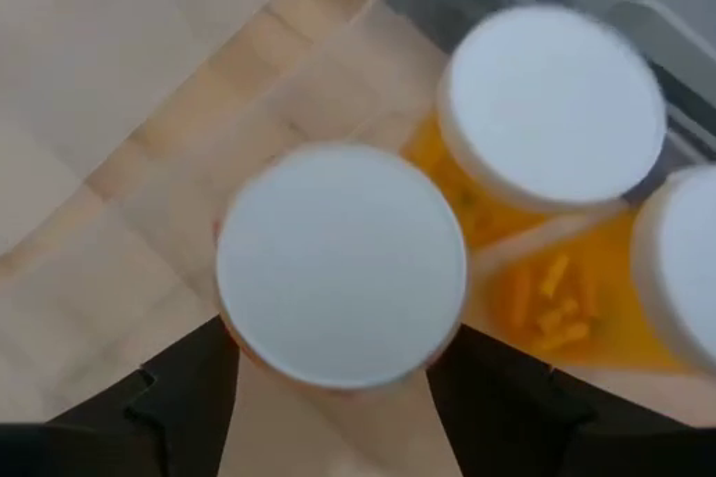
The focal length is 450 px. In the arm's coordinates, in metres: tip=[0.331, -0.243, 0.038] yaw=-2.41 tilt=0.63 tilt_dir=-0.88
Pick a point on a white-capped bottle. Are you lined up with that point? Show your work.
White-capped bottle: pixel (342, 264)
Where the gripper would land if lowered vertically: (337, 329)
Error right in the image ≈ -0.004 m
Error up in the image ≈ 0.006 m
Image right, in the arm's axes = (cos(yaw), sin(yaw)) = (cos(-2.41), sin(-2.41)) = (-0.744, -0.668)
Image up, in the arm's axes = (-sin(yaw), cos(yaw)) = (0.668, -0.744)
Move = error right * image right + error up * image up = -0.004 * (-0.744, -0.668) + 0.006 * (0.668, -0.744) = (0.007, -0.002) m
Goal = tip + move = (0.331, -0.243) + (0.007, -0.002) = (0.338, -0.245) m
Distance to move = sqrt(0.007^2 + (-0.002)^2) = 0.007 m
Lined up (within 0.02 m)? 0.007 < 0.02, so yes
